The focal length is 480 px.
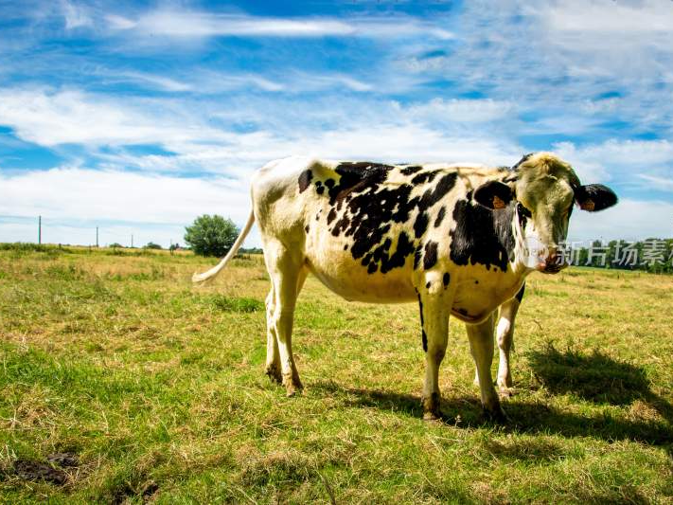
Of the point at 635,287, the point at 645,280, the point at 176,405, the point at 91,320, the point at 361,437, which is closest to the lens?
the point at 361,437

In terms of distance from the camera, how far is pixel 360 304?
12166mm

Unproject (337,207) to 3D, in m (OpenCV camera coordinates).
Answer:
(0.01, -0.51, 5.49)

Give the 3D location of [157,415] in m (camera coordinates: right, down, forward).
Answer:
(-1.72, 1.56, 4.67)

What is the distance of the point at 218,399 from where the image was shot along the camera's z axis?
5047mm

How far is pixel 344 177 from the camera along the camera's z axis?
5.70 meters

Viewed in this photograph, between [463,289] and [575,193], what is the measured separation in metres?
1.35

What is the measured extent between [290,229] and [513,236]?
267 cm

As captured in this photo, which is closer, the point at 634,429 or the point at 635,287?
the point at 634,429

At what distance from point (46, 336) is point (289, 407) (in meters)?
4.90

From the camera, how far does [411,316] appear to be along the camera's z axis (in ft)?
33.8

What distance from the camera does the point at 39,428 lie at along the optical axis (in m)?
4.29

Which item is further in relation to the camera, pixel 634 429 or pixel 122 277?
pixel 122 277

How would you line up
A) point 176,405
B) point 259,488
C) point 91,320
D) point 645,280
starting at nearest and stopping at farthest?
point 259,488 < point 176,405 < point 91,320 < point 645,280

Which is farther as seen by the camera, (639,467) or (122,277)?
(122,277)

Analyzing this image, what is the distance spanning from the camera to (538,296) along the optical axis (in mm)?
14292

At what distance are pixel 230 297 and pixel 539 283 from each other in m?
12.7

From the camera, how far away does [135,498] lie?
10.9ft

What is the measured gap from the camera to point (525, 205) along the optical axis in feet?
13.7

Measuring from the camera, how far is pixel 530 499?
131 inches

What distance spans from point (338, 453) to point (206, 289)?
10692 millimetres

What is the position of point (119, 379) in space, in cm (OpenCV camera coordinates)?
(-253, 148, 570)

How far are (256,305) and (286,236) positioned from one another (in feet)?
15.7
